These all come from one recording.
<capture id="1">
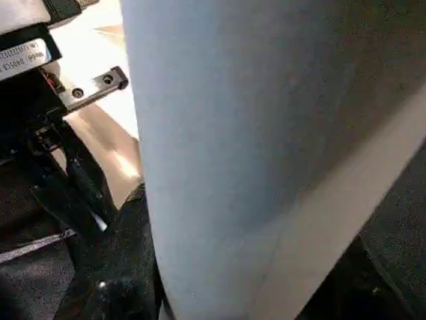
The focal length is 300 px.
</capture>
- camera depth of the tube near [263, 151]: 4.6 cm.
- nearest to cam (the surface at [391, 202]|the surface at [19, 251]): The surface at [19, 251].
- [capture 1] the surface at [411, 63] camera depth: 4.0 cm.
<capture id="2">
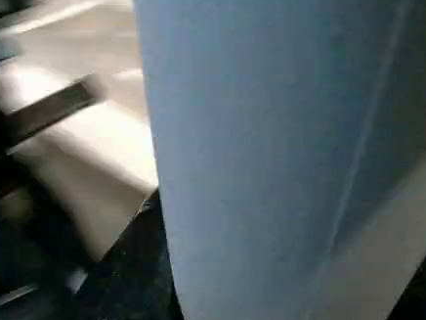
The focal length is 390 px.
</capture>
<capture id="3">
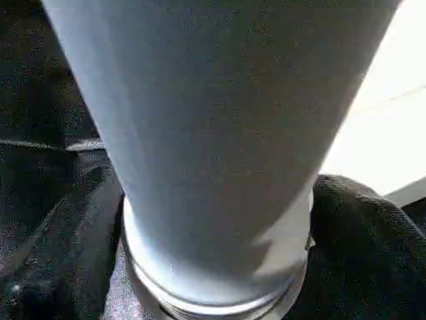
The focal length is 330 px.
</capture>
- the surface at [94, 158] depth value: 15.7 cm.
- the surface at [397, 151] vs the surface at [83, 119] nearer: The surface at [397, 151].
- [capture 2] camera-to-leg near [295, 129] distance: 4.5 cm.
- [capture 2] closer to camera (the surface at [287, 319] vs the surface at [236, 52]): The surface at [236, 52].
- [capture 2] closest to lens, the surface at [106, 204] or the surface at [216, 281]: The surface at [216, 281].
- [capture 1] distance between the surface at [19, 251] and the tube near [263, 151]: 17.5 cm.
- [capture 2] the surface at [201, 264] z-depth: 6.4 cm.
